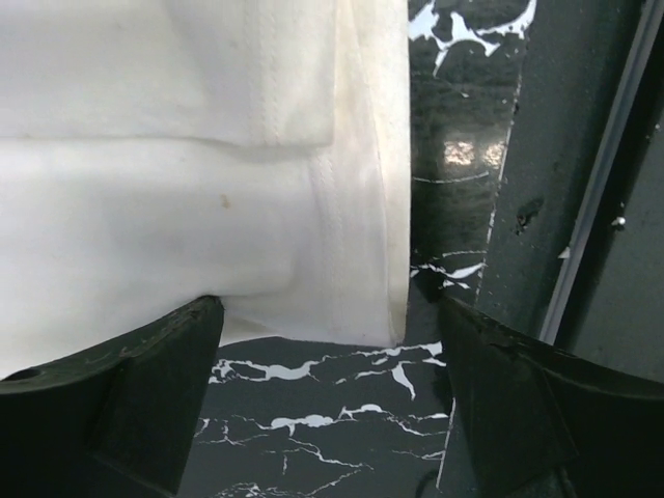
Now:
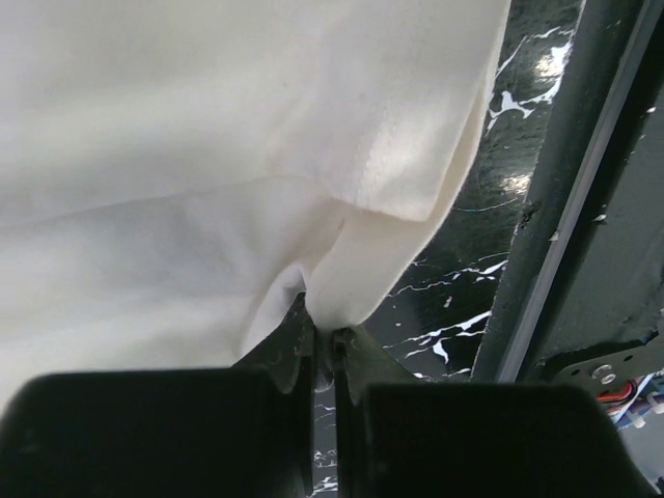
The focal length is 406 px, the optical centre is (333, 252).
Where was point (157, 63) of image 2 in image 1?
out of view
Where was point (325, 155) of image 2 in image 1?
[208, 60]
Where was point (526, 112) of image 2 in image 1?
[488, 47]
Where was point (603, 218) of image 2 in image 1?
[621, 222]
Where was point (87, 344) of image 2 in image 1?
out of view
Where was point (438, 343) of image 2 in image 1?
[398, 368]
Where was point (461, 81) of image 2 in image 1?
out of view
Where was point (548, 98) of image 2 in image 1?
[518, 29]
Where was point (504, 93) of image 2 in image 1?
[454, 15]
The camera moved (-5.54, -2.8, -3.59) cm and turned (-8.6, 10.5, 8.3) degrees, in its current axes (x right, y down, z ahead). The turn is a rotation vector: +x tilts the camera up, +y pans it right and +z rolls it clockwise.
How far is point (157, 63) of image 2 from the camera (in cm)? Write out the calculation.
In image 1: out of view, so can't triangulate
Estimated depth ~ 10.2 cm
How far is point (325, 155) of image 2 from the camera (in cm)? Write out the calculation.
In image 1: (208, 60)
Lens distortion: small
Without the rotation = (208, 60) rotated by (8.6, -10.5, -8.3) degrees = (67, -12)
Parallax in x = 67 - 325 = -258 px
Pixels from centre = 67 - 333 = -266 px
Depth = (focal length * move right - pixels from centre * move ahead) / parallax = (406 * (-5.54) - (-266) * (-3.59)) / (-258) = (-2249.24 - 954.94) / (-258) = -3204.18 / (-258) = 12.4 cm
